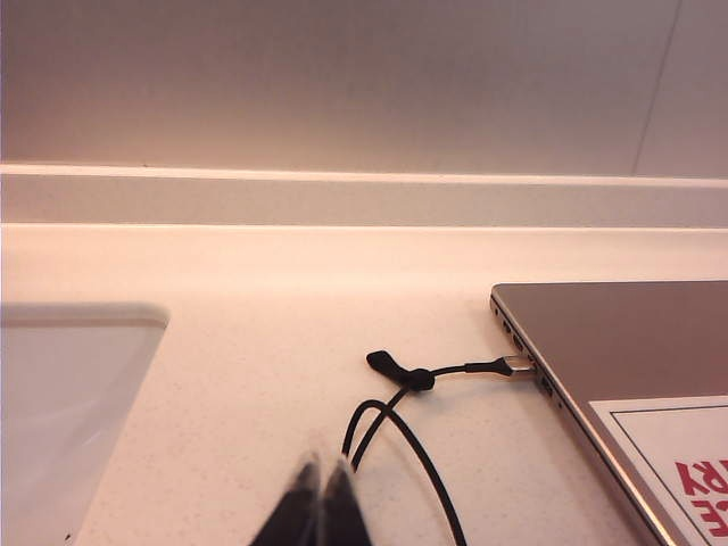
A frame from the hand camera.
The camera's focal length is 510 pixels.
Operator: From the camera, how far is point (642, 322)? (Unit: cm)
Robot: 33.9 cm.
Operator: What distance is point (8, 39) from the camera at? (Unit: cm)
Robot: 42.6 cm.
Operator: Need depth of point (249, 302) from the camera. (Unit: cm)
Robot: 38.2 cm.
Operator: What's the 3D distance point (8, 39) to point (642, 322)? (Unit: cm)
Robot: 53.6 cm.
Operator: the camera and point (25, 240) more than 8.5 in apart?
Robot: Yes.
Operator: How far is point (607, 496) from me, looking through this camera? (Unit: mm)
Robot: 235 mm.
